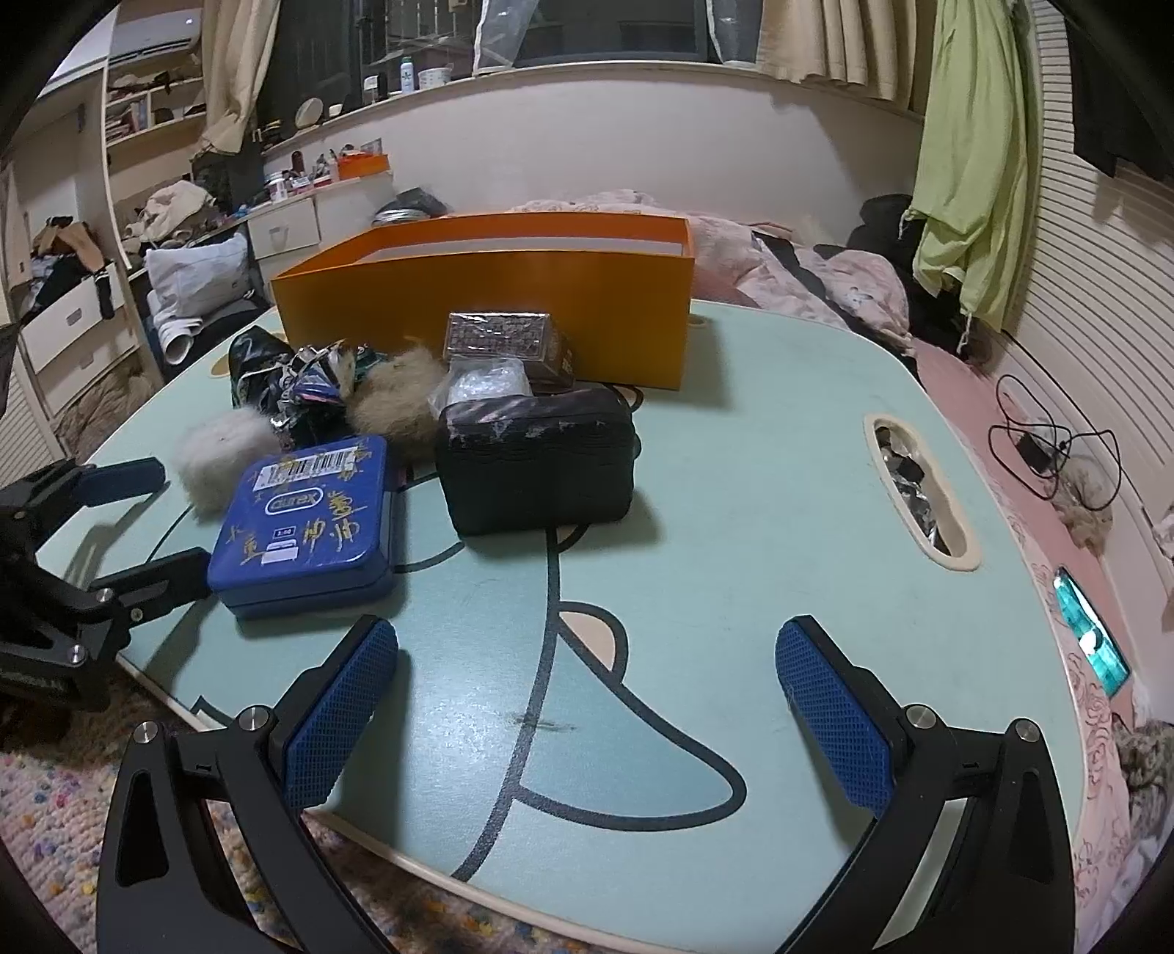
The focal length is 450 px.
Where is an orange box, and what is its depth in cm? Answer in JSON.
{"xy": [613, 276], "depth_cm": 17.8}
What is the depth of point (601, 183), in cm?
114.3
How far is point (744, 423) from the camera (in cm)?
19.1
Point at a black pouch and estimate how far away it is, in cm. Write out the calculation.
Position in the image: (515, 461)
Endpoints: (437, 471), (636, 451)
Span in the image = √((636 − 437)² + (471 − 451)²) = 200 px
Actual span ≈ 5.8 cm
Depth = focal length × actual span / span in the image = 450 × 5.8 / 200 = 13.1 cm
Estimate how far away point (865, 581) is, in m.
0.126
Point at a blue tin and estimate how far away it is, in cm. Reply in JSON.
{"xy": [307, 531], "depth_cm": 11.6}
